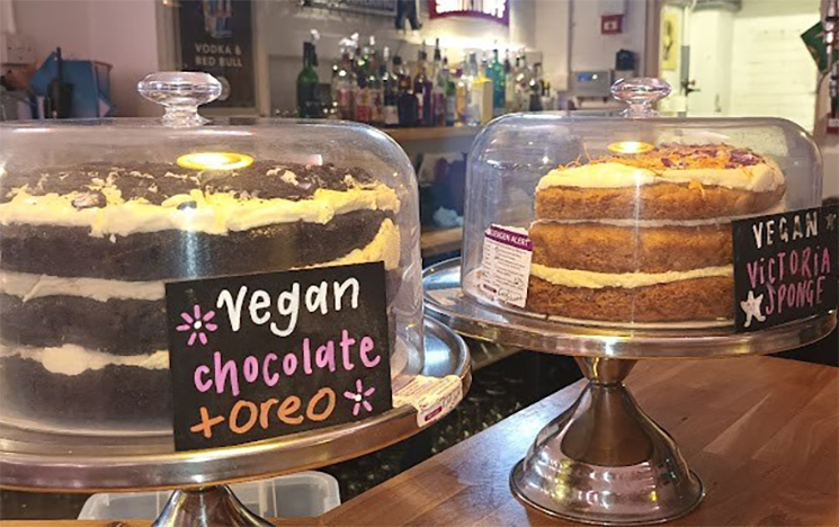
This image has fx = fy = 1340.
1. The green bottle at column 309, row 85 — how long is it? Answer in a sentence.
A ruler laid along the green bottle at column 309, row 85 would read about 0.25 m.
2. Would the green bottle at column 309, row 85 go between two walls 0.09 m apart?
yes
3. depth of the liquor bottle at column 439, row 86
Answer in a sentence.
From the viewpoint of this photo, the liquor bottle at column 439, row 86 is 4.85 m away.
